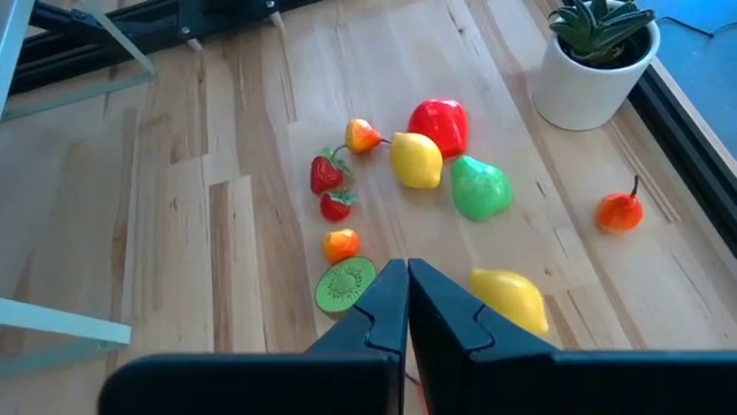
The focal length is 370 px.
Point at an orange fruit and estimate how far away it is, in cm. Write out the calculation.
Position in the image: (621, 210)
Edges: (612, 193), (635, 227)
Size in the image = √((635 − 612)² + (227 − 193)²) = 41 px
Real size ≈ 3.0 cm
Distance from the camera = focal length × real size / size in the image = 370 × 3.0 / 41 = 27.1 cm
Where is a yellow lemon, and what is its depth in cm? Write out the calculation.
Position in the image: (415, 159)
Edges: (416, 134), (416, 188)
Size in the image = 188 − 134 = 54 px
Real size ≈ 4.5 cm
Distance from the camera = focal length × real size / size in the image = 370 × 4.5 / 54 = 30.8 cm
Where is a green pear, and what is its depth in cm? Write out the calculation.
Position in the image: (480, 190)
Edges: (451, 189), (510, 185)
Size in the image = √((510 − 451)² + (189 − 185)²) = 59 px
Real size ≈ 4.8 cm
Distance from the camera = focal length × real size / size in the image = 370 × 4.8 / 59 = 30.1 cm
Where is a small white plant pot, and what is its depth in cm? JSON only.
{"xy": [599, 62], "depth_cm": 28.2}
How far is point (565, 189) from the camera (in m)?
0.312
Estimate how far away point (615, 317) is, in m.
0.268
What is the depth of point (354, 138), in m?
0.341
